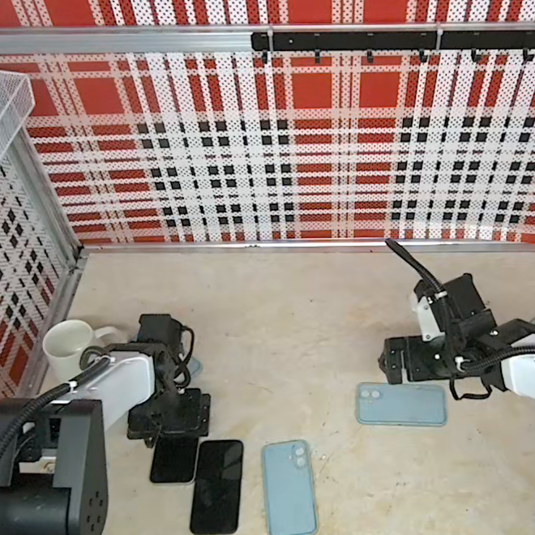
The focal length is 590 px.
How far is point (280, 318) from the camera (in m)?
1.122
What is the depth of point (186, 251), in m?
1.288
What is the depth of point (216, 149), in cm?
110.3
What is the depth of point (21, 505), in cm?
48.6
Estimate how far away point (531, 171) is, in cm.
115.9
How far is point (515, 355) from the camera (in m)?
0.645
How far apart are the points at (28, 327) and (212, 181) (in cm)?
44.4
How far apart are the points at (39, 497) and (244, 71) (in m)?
0.737
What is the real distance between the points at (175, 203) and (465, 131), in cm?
58.5
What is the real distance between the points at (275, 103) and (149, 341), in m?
0.481
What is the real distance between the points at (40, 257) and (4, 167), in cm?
19.3
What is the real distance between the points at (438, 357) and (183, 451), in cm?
43.1
